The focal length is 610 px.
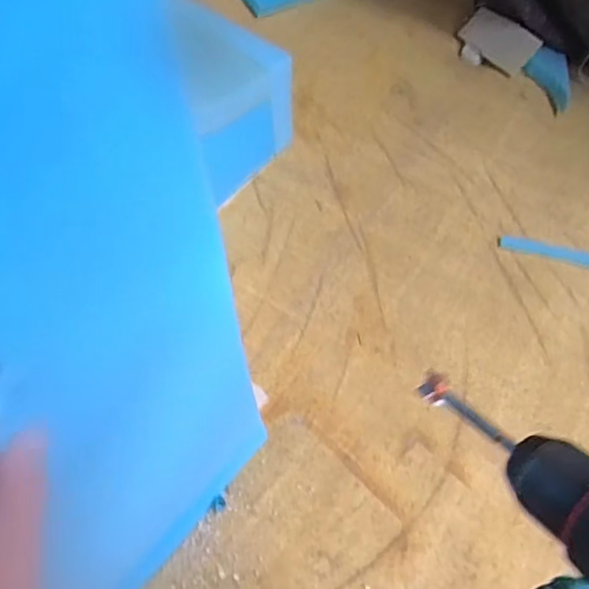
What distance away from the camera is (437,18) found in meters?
1.258

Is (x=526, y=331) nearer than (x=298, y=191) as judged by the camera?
Yes

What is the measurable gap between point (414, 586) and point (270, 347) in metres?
0.359

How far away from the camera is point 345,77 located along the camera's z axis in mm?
1163

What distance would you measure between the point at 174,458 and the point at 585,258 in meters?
0.701

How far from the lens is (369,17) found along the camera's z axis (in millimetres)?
1260

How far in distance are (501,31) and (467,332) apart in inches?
24.90

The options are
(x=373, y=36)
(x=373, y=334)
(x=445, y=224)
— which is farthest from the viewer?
(x=373, y=36)

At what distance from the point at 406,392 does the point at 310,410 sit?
138mm

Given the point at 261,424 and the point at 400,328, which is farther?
the point at 400,328

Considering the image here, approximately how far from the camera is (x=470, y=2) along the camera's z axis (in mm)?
1273

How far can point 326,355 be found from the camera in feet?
2.931

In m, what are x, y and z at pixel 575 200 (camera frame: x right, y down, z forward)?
(0.484, -0.162, 1.046)

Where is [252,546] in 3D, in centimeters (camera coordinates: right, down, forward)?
(-5.1, 30.5, 74.9)

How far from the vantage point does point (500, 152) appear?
3.565ft

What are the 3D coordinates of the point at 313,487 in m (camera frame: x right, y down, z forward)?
(0.025, 0.247, 0.790)

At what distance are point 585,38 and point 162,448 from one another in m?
1.009

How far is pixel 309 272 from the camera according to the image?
95.7 centimetres

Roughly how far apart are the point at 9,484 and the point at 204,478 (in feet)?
1.675

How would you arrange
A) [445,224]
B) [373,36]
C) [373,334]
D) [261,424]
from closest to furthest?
[261,424], [373,334], [445,224], [373,36]

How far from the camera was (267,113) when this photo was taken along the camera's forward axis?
955 mm

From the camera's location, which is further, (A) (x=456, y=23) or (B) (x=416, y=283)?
(A) (x=456, y=23)

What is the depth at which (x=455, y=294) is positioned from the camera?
945 mm
